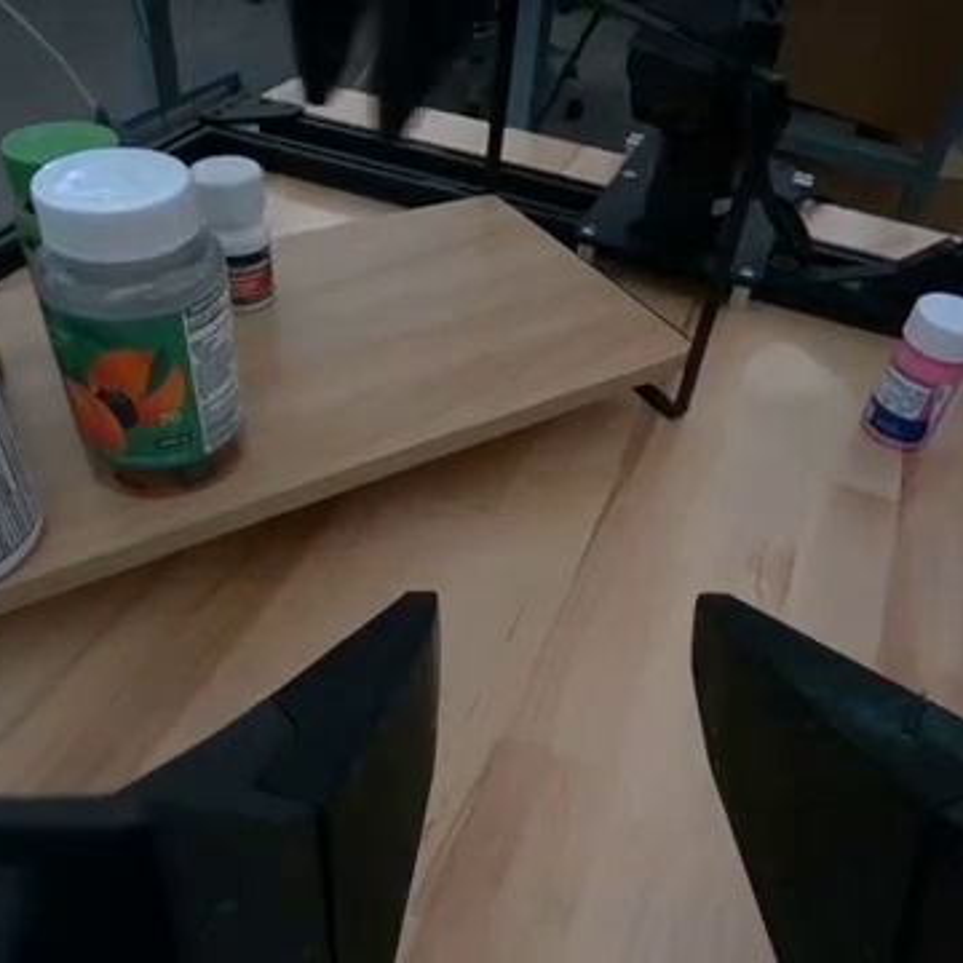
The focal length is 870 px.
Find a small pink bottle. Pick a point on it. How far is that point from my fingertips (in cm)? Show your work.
Where the fingertips would meet: at (581, 640), depth ≈ 11.0 cm
Small pink bottle: at (950, 325), depth ≈ 43.1 cm
Forward = object depth − fingertip depth = 43.1 − 11.0 = 32.1 cm
Right of the fingertips ≈ 21.5 cm
Down from the fingertips ≈ -10.1 cm
Distance = √(forward² + right² + down²) = √(32.1² + 21.5² + (-10.1)²) = 39.9 cm
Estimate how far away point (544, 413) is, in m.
0.404
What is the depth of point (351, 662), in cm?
8.4
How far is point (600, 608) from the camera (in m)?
0.373
